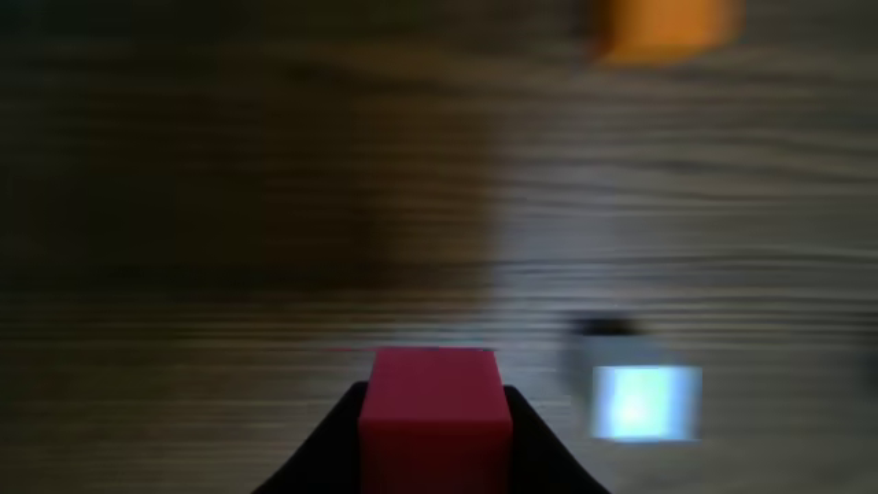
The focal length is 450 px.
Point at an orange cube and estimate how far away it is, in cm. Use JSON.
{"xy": [664, 28], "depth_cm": 12.3}
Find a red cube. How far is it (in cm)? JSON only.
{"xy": [435, 404], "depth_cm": 8.3}
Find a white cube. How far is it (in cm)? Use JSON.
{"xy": [645, 402], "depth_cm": 14.7}
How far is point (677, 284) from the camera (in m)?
0.162
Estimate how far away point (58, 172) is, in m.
0.150
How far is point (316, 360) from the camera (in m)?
0.163
